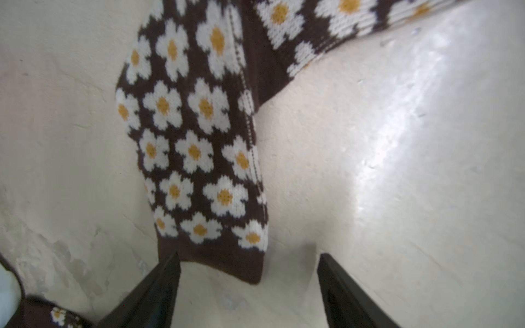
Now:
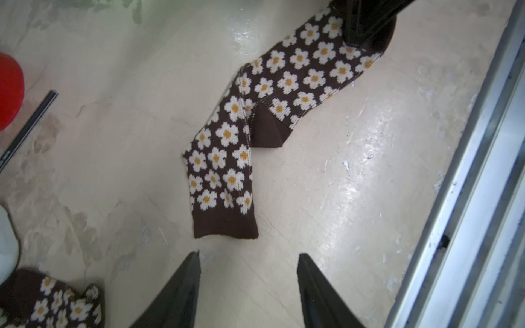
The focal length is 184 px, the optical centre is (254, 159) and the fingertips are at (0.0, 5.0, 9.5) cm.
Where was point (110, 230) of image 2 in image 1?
[101, 263]
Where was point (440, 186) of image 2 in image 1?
out of view
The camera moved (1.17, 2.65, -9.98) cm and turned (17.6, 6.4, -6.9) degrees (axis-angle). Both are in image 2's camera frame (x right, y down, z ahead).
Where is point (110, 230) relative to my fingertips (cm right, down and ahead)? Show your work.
Same point in image 1: (101, 263)
Lens distortion: small
Corrected for the turn = (101, 263) rotated by (-17.6, -6.4, 6.9) degrees = (-11, 348)
Disparity in x = -11 - 110 = -121 px
Pixels from centre = -11 - 254 = -265 px
Depth = (focal length · move right - pixels from centre · move ahead) / disparity = (184 · 1.17 - (-265) · (-9.98)) / (-121) = (215.28 - 2644.7) / (-121) = -2429.42 / (-121) = 20.1 cm
Right of the camera ≈ -15.8 cm
Down from the camera ≈ 7.2 cm
From the fingertips = (right, down, depth) - fingertips = (-15.8, 7.2, 20.1) - (0.0, 5.0, 9.5) = (-15.8, 2.2, 10.6) cm
Between the fingers? no
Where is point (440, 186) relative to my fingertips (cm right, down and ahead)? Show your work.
Same point in image 1: out of view, so can't triangulate
Depth ≈ 16.6 cm
Right of the camera ≈ 16.9 cm
Down from the camera ≈ 2.3 cm
From the fingertips = (right, down, depth) - fingertips = (16.9, 2.3, 16.6) - (0.0, 5.0, 9.5) = (16.9, -2.7, 7.1) cm
Between the fingers? no
